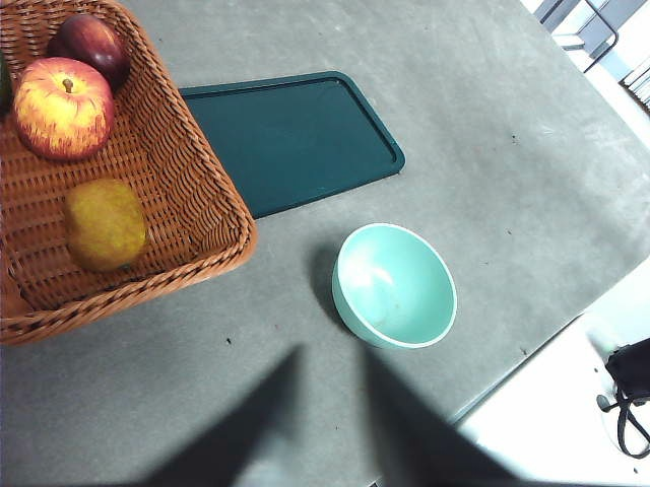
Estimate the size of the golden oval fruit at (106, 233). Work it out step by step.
Actual size ≈ 6.5 cm
Opposite edges: (93, 181), (115, 269)
Apparent size = √((115 − 93)² + (269 − 181)²) = 91 px
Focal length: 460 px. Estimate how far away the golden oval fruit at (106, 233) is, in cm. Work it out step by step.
Depth = focal length × actual size / apparent size = 460 × 6.5 / 91 = 32.9 cm
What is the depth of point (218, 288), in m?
0.396
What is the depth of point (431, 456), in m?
0.072
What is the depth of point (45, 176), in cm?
37.2
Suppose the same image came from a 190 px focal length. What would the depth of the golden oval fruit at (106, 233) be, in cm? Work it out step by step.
Depth = focal length × actual size / apparent size = 190 × 6.5 / 91 = 13.6 cm
